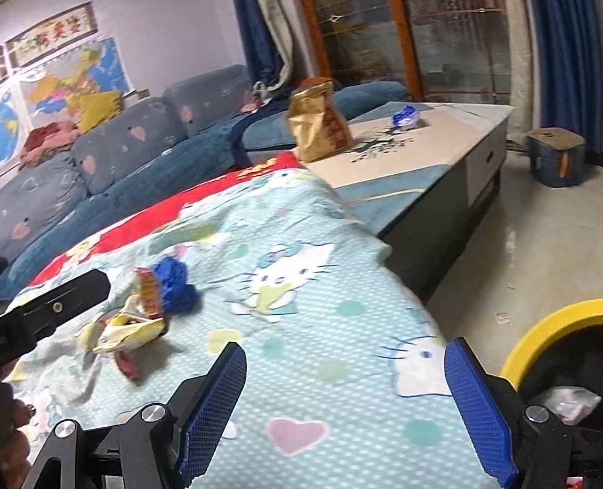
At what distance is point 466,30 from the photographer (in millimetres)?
1688

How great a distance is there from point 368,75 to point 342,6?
0.647 metres

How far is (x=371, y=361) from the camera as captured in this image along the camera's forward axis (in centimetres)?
21.7

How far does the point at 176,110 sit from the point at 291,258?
9.086 ft

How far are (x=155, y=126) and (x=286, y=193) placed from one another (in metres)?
2.489

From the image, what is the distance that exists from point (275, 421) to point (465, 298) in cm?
91.7

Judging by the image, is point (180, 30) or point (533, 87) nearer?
point (533, 87)

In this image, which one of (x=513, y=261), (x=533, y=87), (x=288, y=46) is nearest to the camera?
(x=513, y=261)

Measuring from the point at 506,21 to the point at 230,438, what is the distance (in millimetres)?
2406

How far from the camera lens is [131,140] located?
2331 millimetres

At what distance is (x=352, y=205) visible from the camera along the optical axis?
0.745m

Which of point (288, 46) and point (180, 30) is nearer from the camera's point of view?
point (288, 46)

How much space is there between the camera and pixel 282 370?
232 mm

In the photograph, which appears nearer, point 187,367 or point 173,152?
point 187,367

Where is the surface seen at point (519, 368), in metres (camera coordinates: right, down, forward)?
(0.185, 0.105, 0.223)

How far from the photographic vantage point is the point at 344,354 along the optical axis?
0.228 metres

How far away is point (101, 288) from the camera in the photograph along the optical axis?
161mm

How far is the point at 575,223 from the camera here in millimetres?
1029

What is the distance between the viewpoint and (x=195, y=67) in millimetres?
2893

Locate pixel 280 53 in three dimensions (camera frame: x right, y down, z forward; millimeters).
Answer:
(-209, -1553, 2367)

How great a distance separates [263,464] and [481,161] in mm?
1143

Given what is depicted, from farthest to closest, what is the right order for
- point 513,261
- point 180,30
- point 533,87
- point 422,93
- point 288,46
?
point 180,30, point 288,46, point 422,93, point 533,87, point 513,261

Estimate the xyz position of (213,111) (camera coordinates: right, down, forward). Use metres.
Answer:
(-0.811, -1.205, 2.759)
